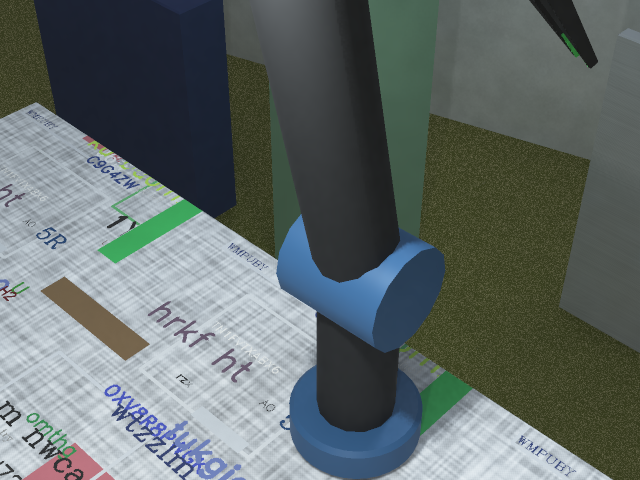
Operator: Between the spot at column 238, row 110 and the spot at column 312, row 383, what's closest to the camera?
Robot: The spot at column 312, row 383
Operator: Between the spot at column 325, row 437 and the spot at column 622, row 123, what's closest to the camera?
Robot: The spot at column 325, row 437
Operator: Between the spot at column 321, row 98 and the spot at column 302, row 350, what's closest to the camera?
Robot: The spot at column 321, row 98
